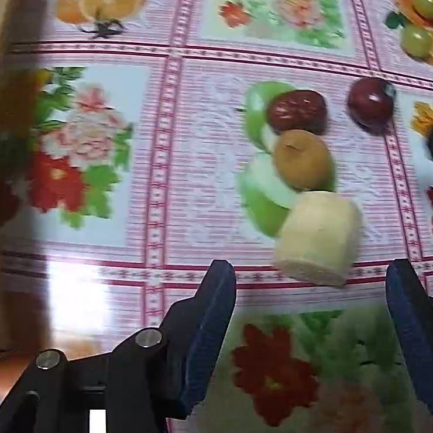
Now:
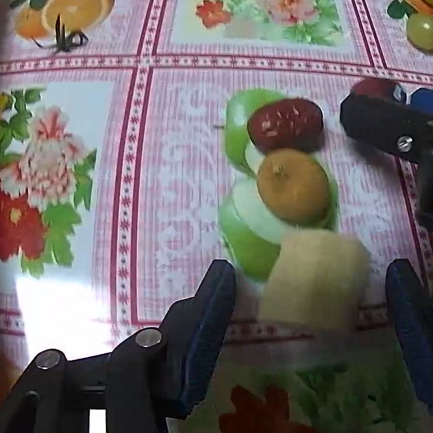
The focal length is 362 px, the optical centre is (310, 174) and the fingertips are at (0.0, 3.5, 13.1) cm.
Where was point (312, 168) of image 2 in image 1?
[318, 147]
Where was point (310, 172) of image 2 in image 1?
[316, 151]
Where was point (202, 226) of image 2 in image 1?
[224, 189]
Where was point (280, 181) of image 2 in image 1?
[293, 155]
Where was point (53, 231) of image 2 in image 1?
[93, 188]
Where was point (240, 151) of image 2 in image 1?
[257, 131]
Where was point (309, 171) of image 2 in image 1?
[316, 149]
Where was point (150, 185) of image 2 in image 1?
[181, 154]
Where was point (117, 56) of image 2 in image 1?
[152, 45]
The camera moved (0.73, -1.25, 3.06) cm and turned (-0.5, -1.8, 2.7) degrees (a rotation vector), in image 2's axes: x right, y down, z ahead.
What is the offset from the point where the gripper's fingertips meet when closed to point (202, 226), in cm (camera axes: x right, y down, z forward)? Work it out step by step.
Same point in image 1: (224, 189)
Lens distortion: small
With the camera's turn undone = (224, 189) rotated by (0.5, 1.8, -2.7) degrees = (237, 189)
Disparity in y = 189 - 226 = -37 px
Pixels from centre = 189 - 174 = 15 px
Depth = (focal length * move down - pixels from centre * move ahead) / disparity = (362 * (-1.25) - 15 * 3.06) / (-37) = (-452.5 - 45.9) / (-37) = -498.4 / (-37) = 13.5 cm
Right of the camera ≈ -4.2 cm
Down from the camera ≈ 2.0 cm
From the fingertips = (right, down, depth) - fingertips = (-4.2, 2.0, 13.5) - (0.0, 3.5, 13.1) = (-4.2, -1.5, 0.4) cm
Between the fingers? maybe
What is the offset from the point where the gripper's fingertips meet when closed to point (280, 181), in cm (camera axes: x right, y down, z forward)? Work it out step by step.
Same point in image 1: (293, 155)
Lens distortion: small
With the camera's turn undone = (293, 155) rotated by (0.5, 1.8, -2.7) degrees = (303, 152)
Disparity in y = 152 - 181 = -29 px
Pixels from centre = 152 - 174 = -22 px
Depth = (focal length * move down - pixels from centre * move ahead) / disparity = (362 * (-1.25) - (-22) * 3.06) / (-29) = (-452.5 - (-67.32)) / (-29) = -385.18 / (-29) = 13.3 cm
Right of the camera = (x - centre x) * depth / focal length = (280 - 310) * 13.3 / 362 = -1.1 cm
Down from the camera = (y - centre y) * depth / focal length = (181 - 174) * 13.3 / 362 = 0.3 cm
From the fingertips = (right, down, depth) - fingertips = (-1.1, 0.3, 13.3) - (0.0, 3.5, 13.1) = (-1.1, -3.2, 0.2) cm
Between the fingers? no
